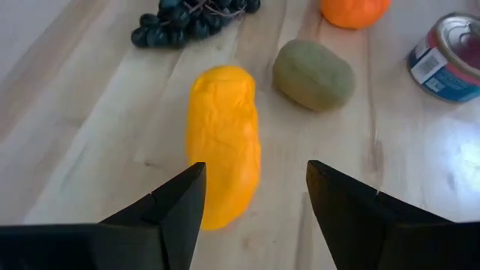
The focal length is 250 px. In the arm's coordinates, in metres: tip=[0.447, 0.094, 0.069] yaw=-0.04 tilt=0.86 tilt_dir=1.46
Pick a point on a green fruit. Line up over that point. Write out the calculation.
Green fruit: pixel (313, 76)
Going straight down, the gripper lands at: (250, 197)
Offset right in the image: about 0.050 m
Offset up in the image: about 0.093 m
Image right, in the arm's axes = (cos(yaw), sin(yaw)) = (cos(-0.04), sin(-0.04)) = (0.999, -0.040)
Image up, in the arm's axes = (-sin(yaw), cos(yaw)) = (0.040, 0.999)
Move = offset right * image right + offset up * image up = 0.050 * (0.999, -0.040) + 0.093 * (0.040, 0.999) = (0.054, 0.091) m
New position = tip + move = (0.447, 0.094) + (0.054, 0.091) = (0.501, 0.185) m
Length of the move = sqrt(0.054^2 + 0.091^2) = 0.106 m
Already lined up (within 0.02 m)? 0.106 >= 0.02, so no
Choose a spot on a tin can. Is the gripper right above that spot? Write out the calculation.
Tin can: pixel (444, 57)
Going straight down, the gripper lands at: (250, 197)
Offset right in the image: about 0.182 m
Offset up in the image: about 0.131 m
Image right, in the arm's axes = (cos(yaw), sin(yaw)) = (cos(-0.04), sin(-0.04)) = (0.999, -0.040)
Image up, in the arm's axes = (-sin(yaw), cos(yaw)) = (0.040, 0.999)
Move = offset right * image right + offset up * image up = 0.182 * (0.999, -0.040) + 0.131 * (0.040, 0.999) = (0.187, 0.124) m
New position = tip + move = (0.447, 0.094) + (0.187, 0.124) = (0.634, 0.218) m
Length of the move = sqrt(0.187^2 + 0.124^2) = 0.224 m
Lined up (within 0.02 m)? 0.224 >= 0.02, so no
